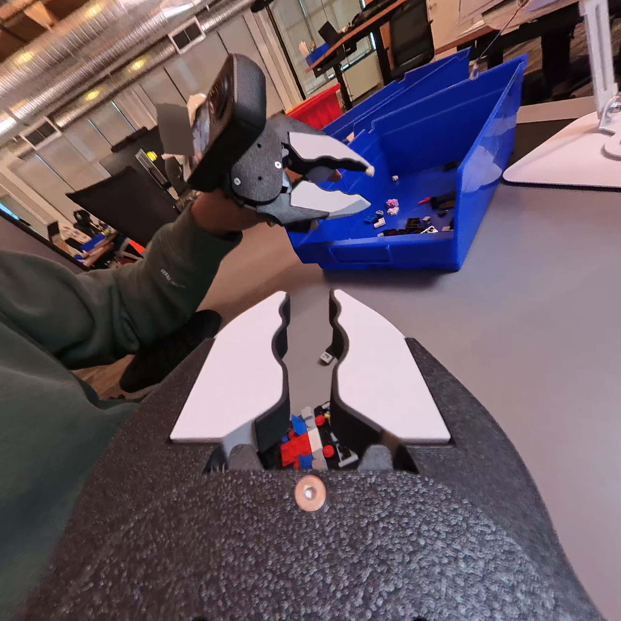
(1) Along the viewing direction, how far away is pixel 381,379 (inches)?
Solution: Approx. 3.1 inches.
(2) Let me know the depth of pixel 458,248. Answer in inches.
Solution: Approx. 9.1 inches.
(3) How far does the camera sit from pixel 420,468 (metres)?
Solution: Approx. 0.057 metres.
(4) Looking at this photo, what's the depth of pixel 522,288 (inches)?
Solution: Approx. 8.5 inches.
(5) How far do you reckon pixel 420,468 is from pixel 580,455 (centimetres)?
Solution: Approx. 14.4 centimetres.
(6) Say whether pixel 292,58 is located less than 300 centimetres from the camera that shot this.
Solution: Nope.
